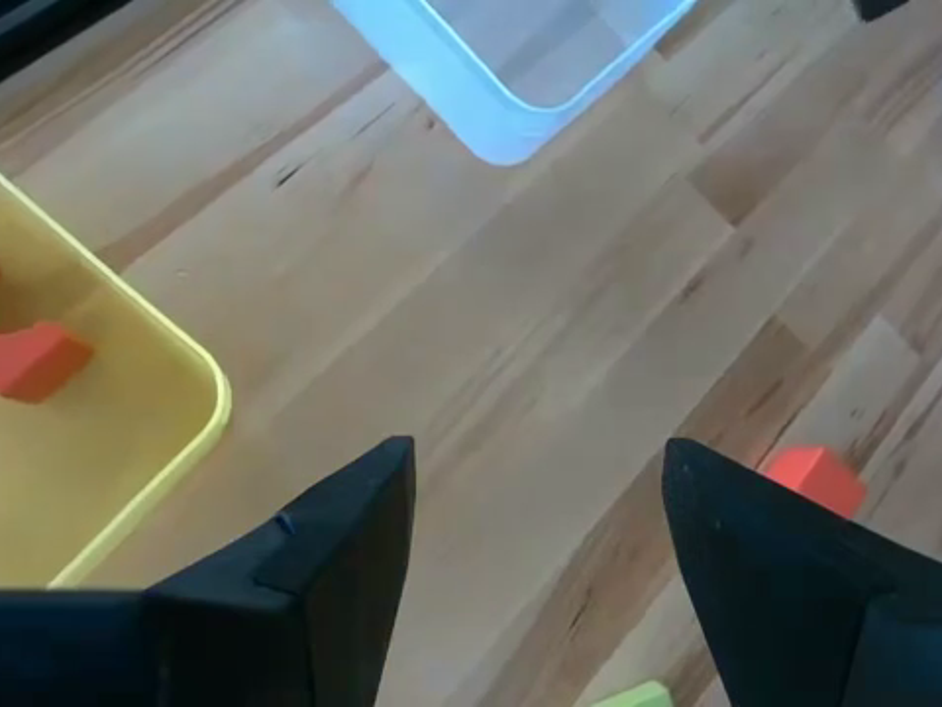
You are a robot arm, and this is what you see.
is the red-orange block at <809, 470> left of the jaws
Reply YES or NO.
NO
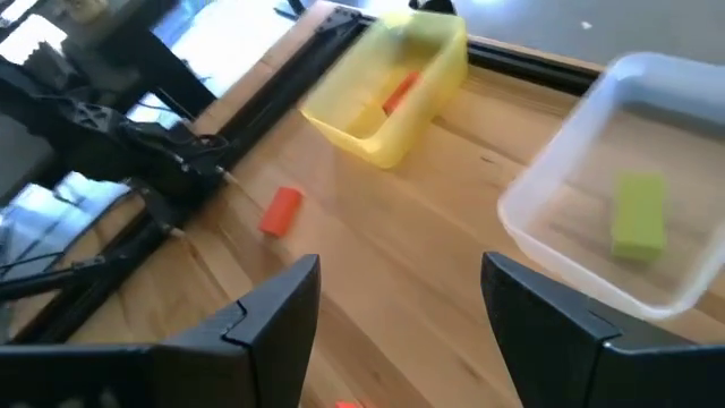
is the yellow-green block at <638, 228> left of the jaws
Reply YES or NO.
NO
